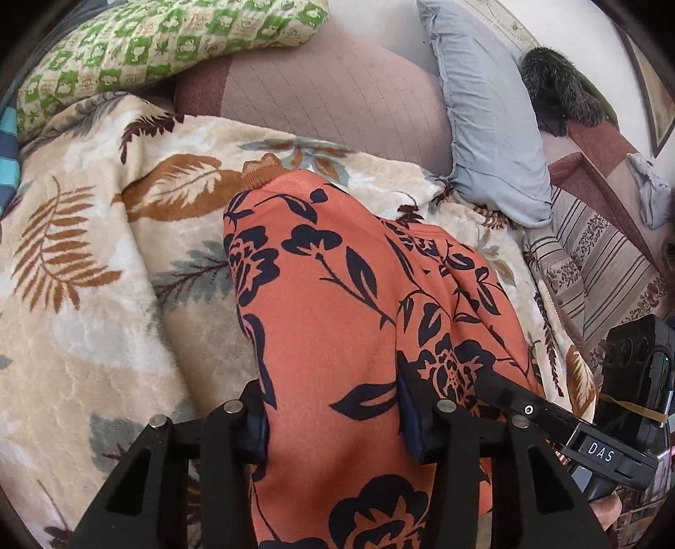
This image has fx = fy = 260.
The distance between the lens and the spot at column 120, row 241 is 15.9 cm.
The distance between the lens and the grey-blue pillow @ column 494, row 126 is 33.2 cm.
The distance between the lens and the mauve quilted cushion @ column 337, row 89 is 34.2 cm.
The distance between the lens and the spot at column 348, row 427 is 7.8 cm.
The distance between the lens and the spot at column 359, row 131 is 40.6 cm.
The distance between the lens and the spot at column 244, row 429 is 7.2 cm.
